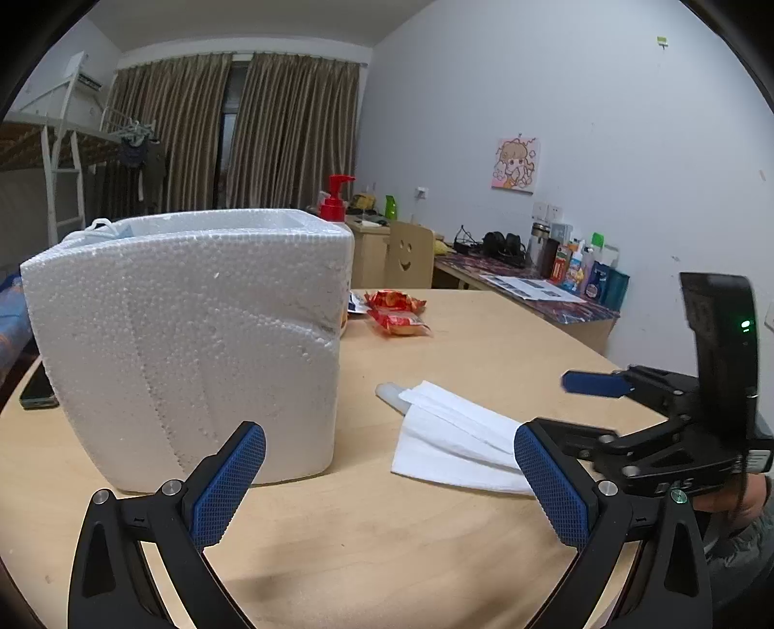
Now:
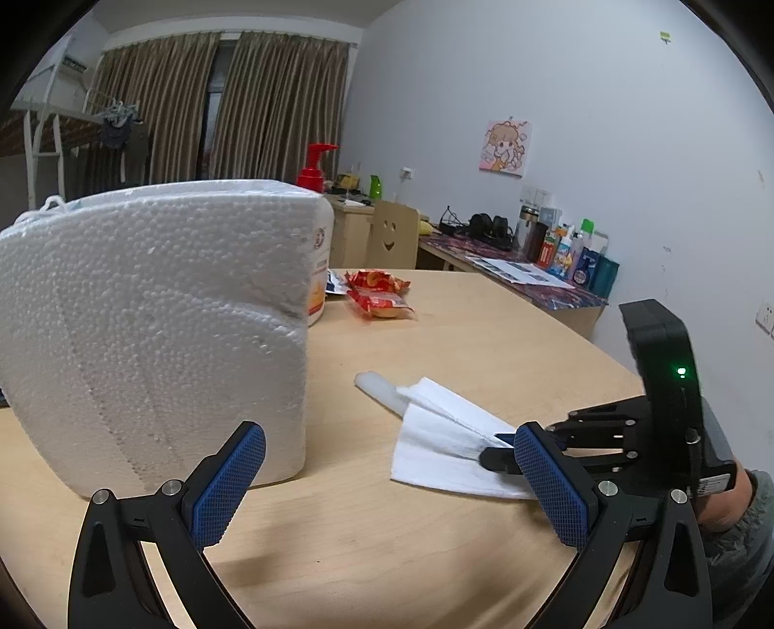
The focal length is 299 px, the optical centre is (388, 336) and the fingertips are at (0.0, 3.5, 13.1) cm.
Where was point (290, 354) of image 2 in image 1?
[326, 361]
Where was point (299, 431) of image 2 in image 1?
[330, 430]
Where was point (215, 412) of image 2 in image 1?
[260, 410]
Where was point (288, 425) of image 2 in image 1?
[321, 423]
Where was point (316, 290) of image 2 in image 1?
[343, 309]
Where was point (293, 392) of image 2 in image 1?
[327, 394]
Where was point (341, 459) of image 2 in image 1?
[363, 458]
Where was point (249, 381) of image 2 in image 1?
[292, 383]
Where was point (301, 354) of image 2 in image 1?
[335, 362]
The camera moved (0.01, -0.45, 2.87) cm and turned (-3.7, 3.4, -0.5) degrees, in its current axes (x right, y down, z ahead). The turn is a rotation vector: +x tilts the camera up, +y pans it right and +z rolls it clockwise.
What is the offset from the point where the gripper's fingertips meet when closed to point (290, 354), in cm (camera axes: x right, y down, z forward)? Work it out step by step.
Match in image 1: (326, 361)
Lens distortion: too large to triangulate
Depth by eye ≈ 11.8 cm
Right of the camera ≈ -4.1 cm
Down from the camera ≈ 0.7 cm
Offset = (right, down, depth) - fingertips = (-4.1, 0.7, 11.8) - (0.0, 3.5, 13.1) = (-4.1, -2.8, -1.3) cm
Would the fingertips close on that exact spot? no
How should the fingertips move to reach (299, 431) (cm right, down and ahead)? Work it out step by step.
Match in image 1: (330, 430)
Lens distortion: too large to triangulate
Depth by eye ≈ 14.5 cm
Right of the camera ≈ -4.6 cm
Down from the camera ≈ 4.9 cm
Offset = (right, down, depth) - fingertips = (-4.6, 4.9, 14.5) - (0.0, 3.5, 13.1) = (-4.6, 1.4, 1.4) cm
Would the fingertips close on that exact spot? no
